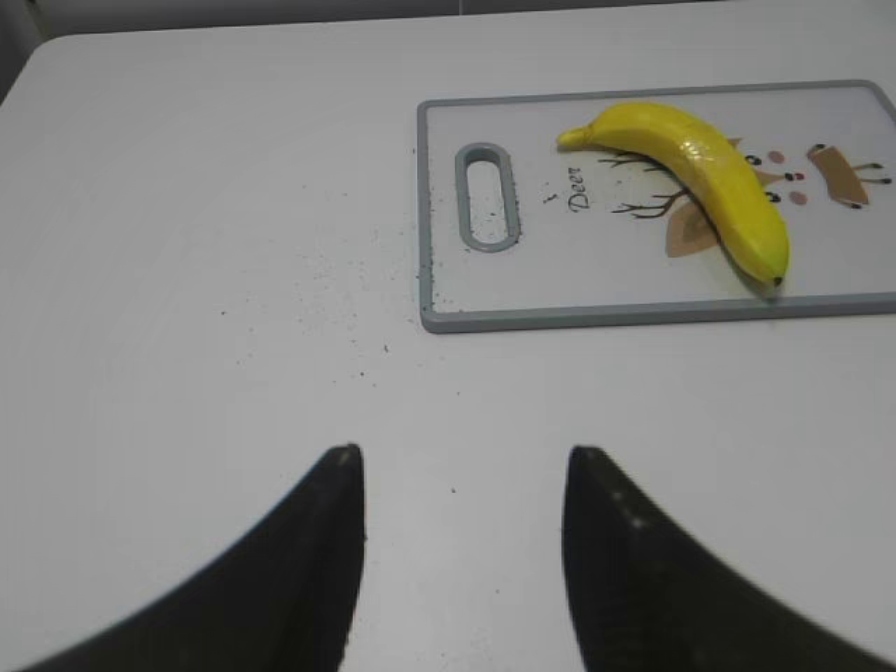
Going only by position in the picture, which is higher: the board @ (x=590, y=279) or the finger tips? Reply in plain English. The board @ (x=590, y=279) is higher in the picture.
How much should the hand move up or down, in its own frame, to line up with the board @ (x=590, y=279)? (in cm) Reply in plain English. You'd move 5.6 cm down.
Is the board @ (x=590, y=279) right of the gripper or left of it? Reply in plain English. The answer is right.
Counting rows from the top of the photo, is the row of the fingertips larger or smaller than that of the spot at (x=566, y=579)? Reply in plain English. The row number is smaller for the fingertips.
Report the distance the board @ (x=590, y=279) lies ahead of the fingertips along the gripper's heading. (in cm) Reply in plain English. Around 30.7 cm to go.
